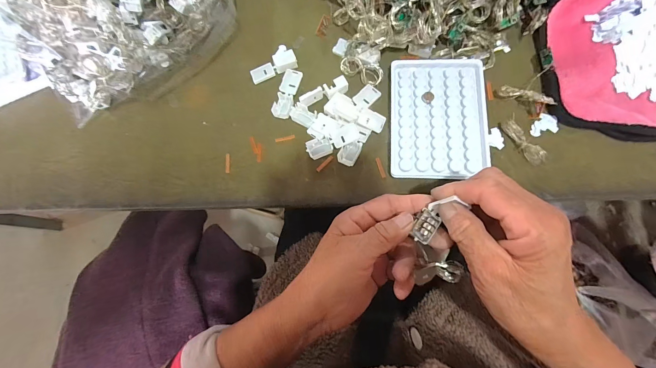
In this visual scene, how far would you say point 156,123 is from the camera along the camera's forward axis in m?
0.345

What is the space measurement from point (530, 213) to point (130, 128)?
0.405 meters

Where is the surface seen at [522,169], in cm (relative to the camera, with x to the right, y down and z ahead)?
(19.3, -1.4, 29.1)

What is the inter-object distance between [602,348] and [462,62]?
0.887ft

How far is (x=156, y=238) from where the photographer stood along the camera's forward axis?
1.762 feet

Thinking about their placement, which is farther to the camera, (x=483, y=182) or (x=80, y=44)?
(x=80, y=44)

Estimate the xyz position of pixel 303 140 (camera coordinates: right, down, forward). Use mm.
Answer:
(-26, -47, 317)

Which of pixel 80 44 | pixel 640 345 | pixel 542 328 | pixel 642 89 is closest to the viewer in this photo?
pixel 542 328

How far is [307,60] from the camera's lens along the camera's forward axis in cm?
34.4

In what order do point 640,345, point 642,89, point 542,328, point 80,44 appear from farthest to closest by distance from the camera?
point 640,345 > point 80,44 > point 642,89 > point 542,328

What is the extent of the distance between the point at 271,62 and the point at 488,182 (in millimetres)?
264

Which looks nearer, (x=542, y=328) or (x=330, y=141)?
(x=542, y=328)

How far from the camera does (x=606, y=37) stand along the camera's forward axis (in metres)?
0.303

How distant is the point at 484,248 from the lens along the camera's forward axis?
20.3 cm

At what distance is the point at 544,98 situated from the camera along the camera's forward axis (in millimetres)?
288

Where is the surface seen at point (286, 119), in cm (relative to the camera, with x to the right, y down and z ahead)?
(-4.6, -7.2, 32.5)

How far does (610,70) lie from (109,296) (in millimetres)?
706

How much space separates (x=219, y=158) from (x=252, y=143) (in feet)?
0.131

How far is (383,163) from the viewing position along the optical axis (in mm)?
303

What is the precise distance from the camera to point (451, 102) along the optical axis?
307 mm

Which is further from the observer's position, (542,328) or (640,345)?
(640,345)

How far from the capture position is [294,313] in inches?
9.17

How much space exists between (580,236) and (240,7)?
3.210 feet
